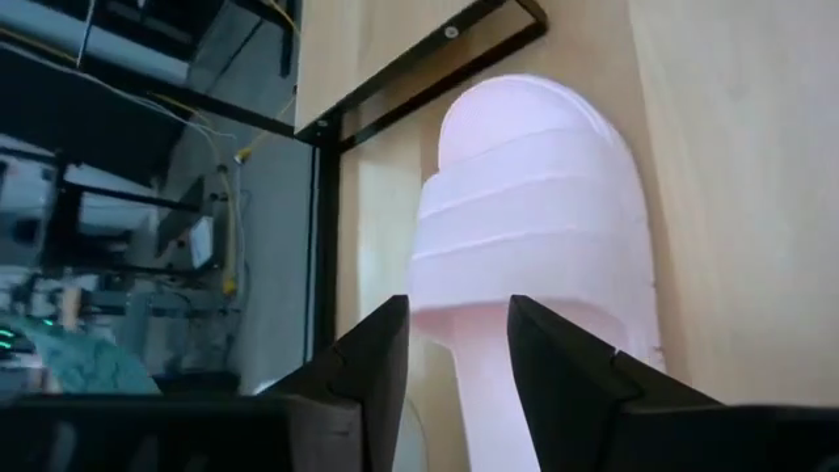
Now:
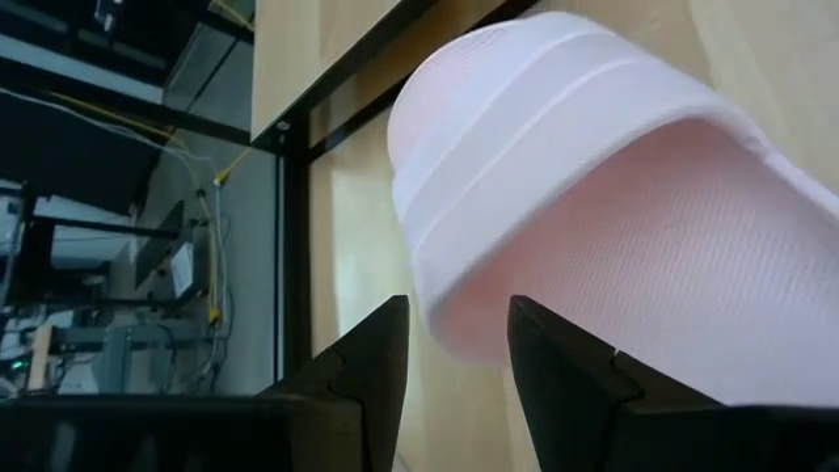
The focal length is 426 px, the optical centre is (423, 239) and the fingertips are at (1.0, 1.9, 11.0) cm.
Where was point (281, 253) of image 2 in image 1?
[314, 231]
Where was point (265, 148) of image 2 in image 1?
[303, 140]
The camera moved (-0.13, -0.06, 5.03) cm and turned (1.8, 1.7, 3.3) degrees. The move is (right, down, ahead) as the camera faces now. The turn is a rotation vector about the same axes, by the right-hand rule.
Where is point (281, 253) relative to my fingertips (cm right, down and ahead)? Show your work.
Same point in image 1: (314, 231)
Lens distortion: small
Corrected for the turn = (314, 231) rotated by (-1.8, -1.7, -3.3) degrees = (301, 251)
Shift in x = 301 − 281 = 20 px
Pixels from centre = 301 − 423 = -122 px
Depth = (focal length × move right − pixels from centre × move ahead) / shift = (426 × (-0.13) − (-122) × 5.03) / 20 = (-55.38 − (-613.66)) / 20 = 558.28 / 20 = 27.9 cm
Right of the camera = (x − centre x) × depth / focal length = (281 − 423) × 27.9 / 426 = -9.3 cm
Down from the camera = (y − centre y) × depth / focal length = (253 − 239) × 27.9 / 426 = 0.9 cm
From the fingertips = (right, down, depth) − fingertips = (-9.3, 0.9, 27.9) − (1.0, 1.9, 11.0) = (-10.3, -1.0, 16.9) cm
If I closed now, would that point be between the fingertips? no
